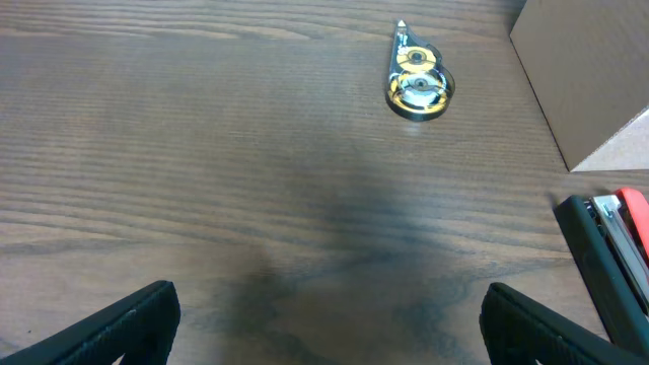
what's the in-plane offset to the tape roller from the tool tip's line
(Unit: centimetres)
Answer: Right: 6.4cm, up: 3.0cm.
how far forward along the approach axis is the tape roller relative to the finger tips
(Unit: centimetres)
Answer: 16.2cm.
